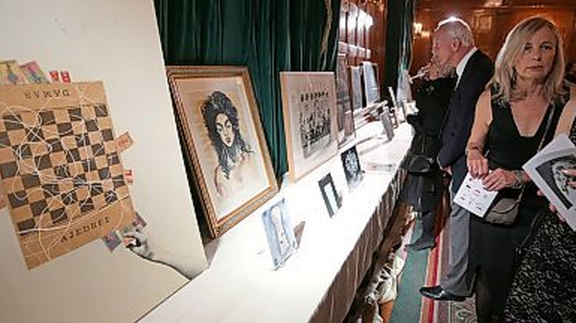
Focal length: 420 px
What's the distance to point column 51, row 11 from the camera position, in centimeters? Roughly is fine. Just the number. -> 84
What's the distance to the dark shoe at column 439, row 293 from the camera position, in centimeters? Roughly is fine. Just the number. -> 254
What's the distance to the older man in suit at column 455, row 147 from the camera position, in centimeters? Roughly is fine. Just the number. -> 223
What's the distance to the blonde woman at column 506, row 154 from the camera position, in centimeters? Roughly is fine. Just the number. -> 181
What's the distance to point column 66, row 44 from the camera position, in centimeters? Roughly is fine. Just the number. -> 86
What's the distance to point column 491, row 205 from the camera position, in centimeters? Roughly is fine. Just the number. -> 185
